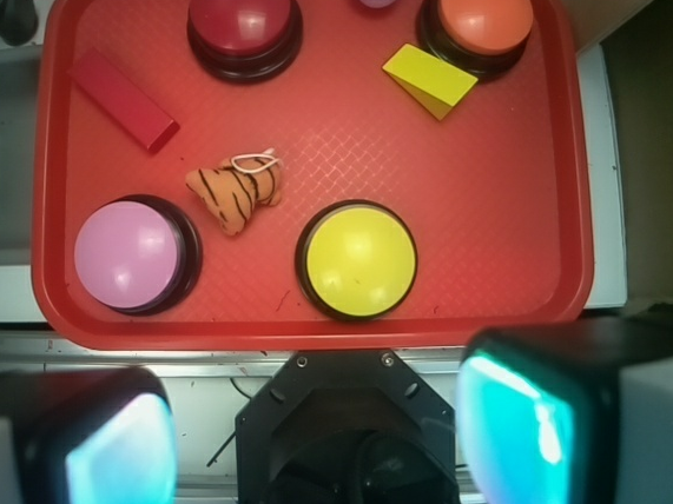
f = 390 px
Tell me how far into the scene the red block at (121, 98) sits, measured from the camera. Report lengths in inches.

10.4

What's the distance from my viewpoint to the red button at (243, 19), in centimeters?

25.3

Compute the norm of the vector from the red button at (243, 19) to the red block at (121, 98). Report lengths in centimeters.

10.3

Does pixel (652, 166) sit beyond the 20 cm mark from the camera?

yep

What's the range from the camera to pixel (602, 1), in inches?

10.5

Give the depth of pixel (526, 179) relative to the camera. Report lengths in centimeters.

30.2

